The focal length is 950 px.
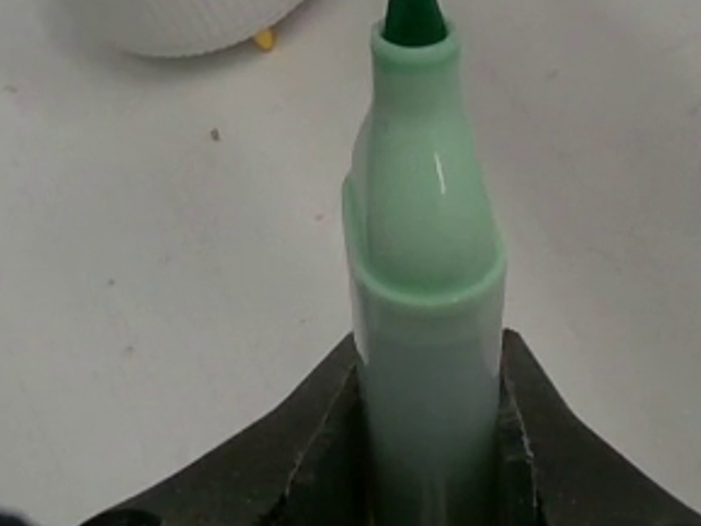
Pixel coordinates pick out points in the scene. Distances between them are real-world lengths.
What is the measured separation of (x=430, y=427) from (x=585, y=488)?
24mm

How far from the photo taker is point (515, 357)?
13.0 centimetres

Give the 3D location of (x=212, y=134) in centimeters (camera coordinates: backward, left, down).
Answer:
(-44.3, 6.1, -5.9)

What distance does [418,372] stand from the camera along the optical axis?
9.8 cm

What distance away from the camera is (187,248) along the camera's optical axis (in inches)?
16.41

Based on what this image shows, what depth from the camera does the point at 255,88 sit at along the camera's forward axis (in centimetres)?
44.8

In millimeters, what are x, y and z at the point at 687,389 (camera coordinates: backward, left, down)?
(-327, -120, 45)

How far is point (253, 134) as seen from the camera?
0.43 m

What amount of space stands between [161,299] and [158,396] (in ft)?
0.14

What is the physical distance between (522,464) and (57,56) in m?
0.45

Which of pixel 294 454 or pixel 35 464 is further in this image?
pixel 35 464

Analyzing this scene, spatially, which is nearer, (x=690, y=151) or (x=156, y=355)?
(x=690, y=151)

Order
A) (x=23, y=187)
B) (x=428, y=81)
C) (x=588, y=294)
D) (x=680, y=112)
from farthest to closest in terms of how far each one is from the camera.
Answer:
(x=23, y=187) → (x=680, y=112) → (x=588, y=294) → (x=428, y=81)

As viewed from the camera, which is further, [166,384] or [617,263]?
[166,384]

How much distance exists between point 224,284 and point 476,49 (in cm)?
15.2

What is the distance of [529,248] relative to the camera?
1.214 feet

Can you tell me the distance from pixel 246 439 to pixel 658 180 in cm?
30.1

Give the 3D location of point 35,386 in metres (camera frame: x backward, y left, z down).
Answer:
(-0.406, 0.127, 0.050)

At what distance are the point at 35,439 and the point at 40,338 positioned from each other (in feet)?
0.15

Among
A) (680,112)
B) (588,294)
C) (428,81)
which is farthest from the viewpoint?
(680,112)

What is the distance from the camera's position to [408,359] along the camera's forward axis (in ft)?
0.32

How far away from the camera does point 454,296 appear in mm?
90

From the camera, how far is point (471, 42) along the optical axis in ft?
1.40
